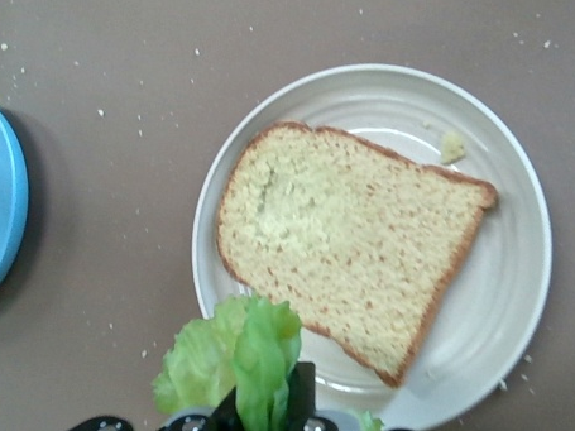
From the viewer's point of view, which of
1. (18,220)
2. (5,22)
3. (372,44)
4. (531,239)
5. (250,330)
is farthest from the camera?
(5,22)

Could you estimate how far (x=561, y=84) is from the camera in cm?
24.6

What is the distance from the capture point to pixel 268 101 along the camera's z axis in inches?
11.35

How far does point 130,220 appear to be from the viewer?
0.359 meters

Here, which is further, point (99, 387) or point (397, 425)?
point (99, 387)

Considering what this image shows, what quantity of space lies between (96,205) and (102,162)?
3.3 cm

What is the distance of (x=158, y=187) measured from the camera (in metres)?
0.351

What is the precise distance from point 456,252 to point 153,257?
8.17 inches

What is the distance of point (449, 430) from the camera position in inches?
10.00

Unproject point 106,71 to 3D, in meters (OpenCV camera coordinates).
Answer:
(-0.139, -0.111, 0.384)

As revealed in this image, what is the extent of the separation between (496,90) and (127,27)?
0.275 metres

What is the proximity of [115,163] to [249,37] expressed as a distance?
0.137 metres

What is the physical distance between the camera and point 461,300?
0.250 meters

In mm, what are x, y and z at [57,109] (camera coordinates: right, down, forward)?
(-185, -86, 403)

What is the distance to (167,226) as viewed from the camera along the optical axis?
344mm

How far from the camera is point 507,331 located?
229mm

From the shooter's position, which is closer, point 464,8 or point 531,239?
point 531,239

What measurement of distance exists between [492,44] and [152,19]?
24.4 cm

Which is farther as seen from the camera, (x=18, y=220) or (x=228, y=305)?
(x=18, y=220)

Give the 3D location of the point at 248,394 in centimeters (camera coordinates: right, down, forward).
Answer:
(-1.1, 4.9, 13.3)

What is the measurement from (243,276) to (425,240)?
0.107 metres

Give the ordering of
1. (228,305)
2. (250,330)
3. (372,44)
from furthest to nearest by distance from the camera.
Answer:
(372,44), (228,305), (250,330)

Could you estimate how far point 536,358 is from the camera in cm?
24.0
